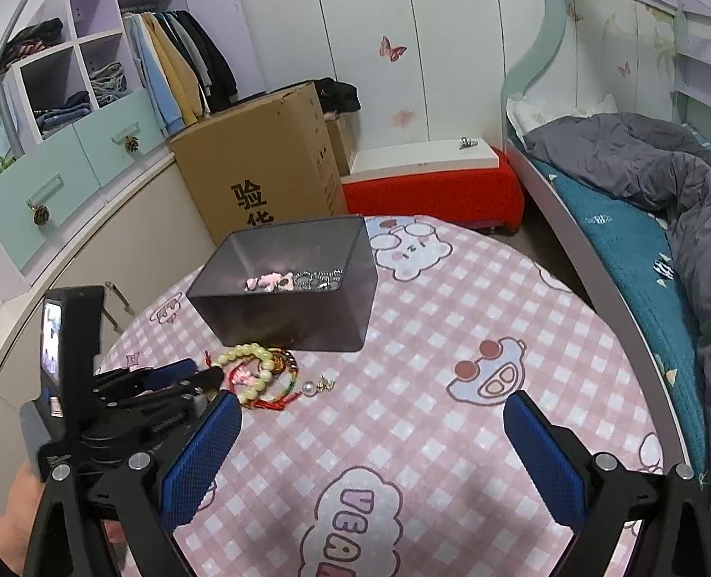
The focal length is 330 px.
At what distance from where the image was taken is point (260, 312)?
0.240 meters

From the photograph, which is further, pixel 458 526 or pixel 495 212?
pixel 495 212

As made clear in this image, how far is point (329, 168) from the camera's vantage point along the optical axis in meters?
1.098

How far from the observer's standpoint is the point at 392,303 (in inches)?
11.10

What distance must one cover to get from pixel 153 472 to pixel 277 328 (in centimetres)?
19.0

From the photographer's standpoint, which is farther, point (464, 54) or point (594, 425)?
point (464, 54)

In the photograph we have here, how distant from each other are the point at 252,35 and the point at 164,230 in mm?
1047

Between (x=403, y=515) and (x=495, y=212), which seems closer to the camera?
(x=403, y=515)

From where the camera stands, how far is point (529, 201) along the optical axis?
1.419 m

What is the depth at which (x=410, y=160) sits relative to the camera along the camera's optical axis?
1308mm

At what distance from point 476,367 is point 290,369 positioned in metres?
0.143

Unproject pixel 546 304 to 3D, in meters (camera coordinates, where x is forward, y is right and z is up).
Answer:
(0.240, 0.160, -0.012)

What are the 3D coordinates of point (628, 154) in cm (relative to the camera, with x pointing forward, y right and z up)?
(75.6, 93.3, 48.4)

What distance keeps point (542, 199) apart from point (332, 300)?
3.719 ft

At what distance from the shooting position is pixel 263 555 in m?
0.147

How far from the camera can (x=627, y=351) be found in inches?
20.98

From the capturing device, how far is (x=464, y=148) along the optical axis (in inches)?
51.38

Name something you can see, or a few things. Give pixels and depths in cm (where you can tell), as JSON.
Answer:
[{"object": "cardboard box", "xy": [267, 170], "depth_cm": 91.7}, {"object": "grey quilt", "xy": [689, 212]}, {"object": "red stool", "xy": [435, 191], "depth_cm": 127.3}, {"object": "pearl earring", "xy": [314, 387], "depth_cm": 23.2}]
